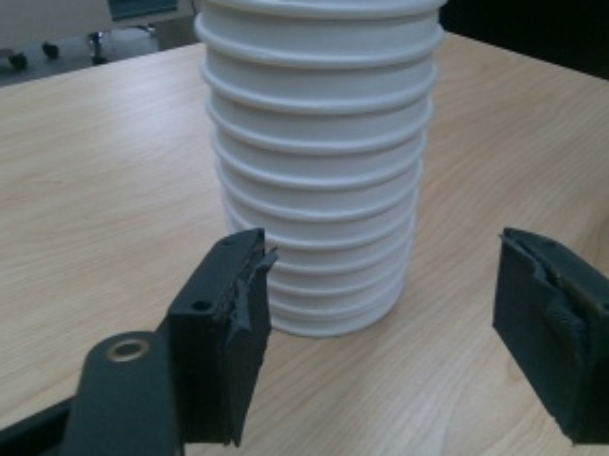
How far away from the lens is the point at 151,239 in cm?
27.1

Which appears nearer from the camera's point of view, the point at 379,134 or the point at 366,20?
the point at 366,20

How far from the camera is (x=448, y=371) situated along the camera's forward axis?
20.1cm

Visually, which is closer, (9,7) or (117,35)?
(9,7)

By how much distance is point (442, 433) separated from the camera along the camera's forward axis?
17.8cm

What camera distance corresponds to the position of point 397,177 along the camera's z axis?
0.18 meters

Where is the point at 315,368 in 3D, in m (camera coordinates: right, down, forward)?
(0.005, 0.062, 0.203)

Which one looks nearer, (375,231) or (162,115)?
(375,231)

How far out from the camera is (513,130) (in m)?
0.38

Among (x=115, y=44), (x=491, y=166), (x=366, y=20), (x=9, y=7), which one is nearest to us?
(x=366, y=20)

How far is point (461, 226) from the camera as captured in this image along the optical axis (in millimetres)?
279

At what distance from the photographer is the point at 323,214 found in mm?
171

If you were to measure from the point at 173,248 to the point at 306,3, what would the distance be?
17.1 cm

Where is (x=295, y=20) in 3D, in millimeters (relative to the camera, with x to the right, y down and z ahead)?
(-2, -59, 134)

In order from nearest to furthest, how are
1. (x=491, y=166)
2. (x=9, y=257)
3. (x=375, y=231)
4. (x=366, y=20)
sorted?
(x=366, y=20) < (x=375, y=231) < (x=9, y=257) < (x=491, y=166)

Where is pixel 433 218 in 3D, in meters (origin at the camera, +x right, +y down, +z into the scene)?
(0.080, -0.006, 0.285)

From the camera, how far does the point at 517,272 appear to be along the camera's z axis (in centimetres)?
9.0

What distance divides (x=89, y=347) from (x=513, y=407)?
186mm

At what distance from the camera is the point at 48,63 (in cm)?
204.5

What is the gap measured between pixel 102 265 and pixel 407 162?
17.2cm

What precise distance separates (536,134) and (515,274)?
32.9 cm

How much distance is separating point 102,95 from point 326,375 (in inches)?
13.50

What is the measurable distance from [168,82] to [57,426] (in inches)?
16.68
